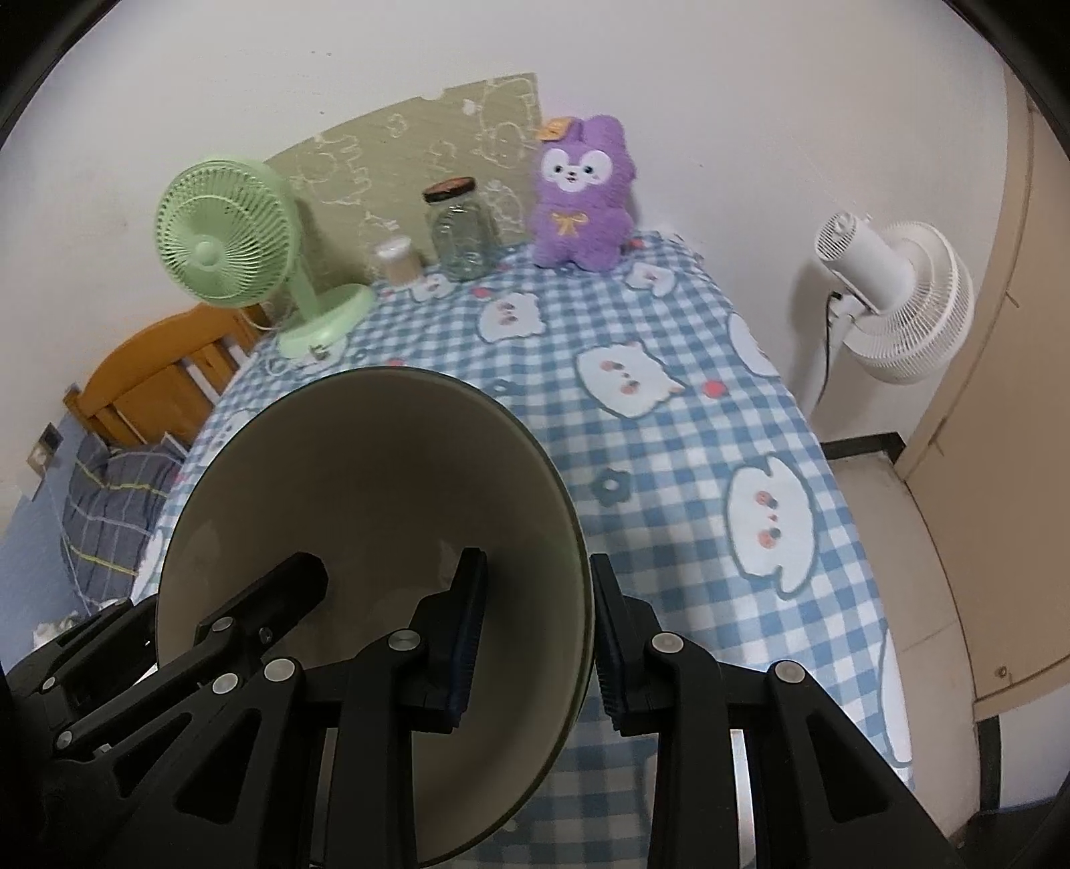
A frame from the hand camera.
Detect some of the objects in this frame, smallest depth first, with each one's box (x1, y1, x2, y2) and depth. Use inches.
- green desk fan: [155, 158, 375, 358]; 12.2 in
- purple plush toy: [531, 116, 635, 271]; 16.3 in
- glass jar: [423, 177, 500, 282]; 18.8 in
- small white container: [374, 236, 423, 286]; 20.3 in

